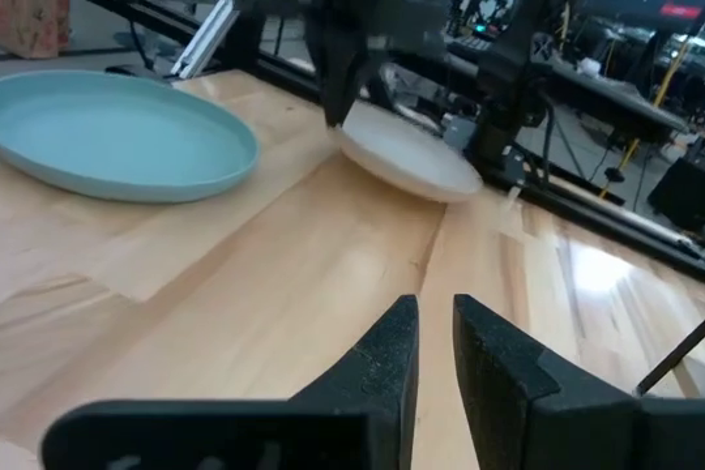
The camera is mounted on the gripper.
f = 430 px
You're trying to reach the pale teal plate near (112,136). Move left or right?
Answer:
Easy: left.
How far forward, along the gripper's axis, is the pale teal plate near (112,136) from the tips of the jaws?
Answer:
Something like 242 millimeters.
